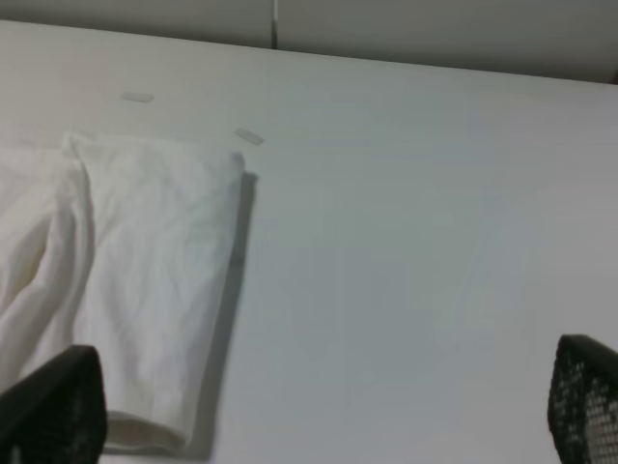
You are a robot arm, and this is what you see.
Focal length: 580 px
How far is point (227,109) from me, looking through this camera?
558 mm
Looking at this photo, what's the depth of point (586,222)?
469 mm
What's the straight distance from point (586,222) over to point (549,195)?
38 mm
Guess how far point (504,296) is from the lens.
406 mm
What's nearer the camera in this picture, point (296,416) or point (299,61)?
point (296,416)
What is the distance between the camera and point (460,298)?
402 mm
